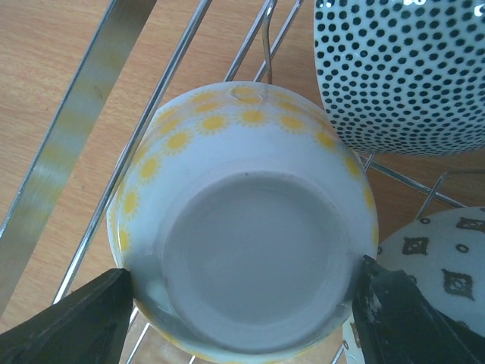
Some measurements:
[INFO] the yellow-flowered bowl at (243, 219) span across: 0.079 meters
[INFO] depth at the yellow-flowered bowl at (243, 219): 0.086 meters
